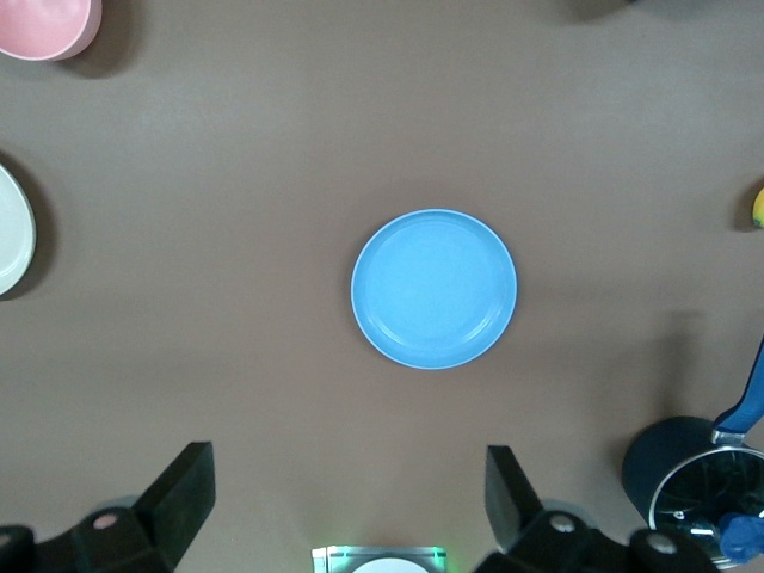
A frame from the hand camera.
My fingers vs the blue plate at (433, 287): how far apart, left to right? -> 0.075m to the right
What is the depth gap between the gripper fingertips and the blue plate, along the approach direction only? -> 0.415m
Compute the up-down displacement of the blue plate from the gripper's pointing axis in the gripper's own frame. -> 0.013m up
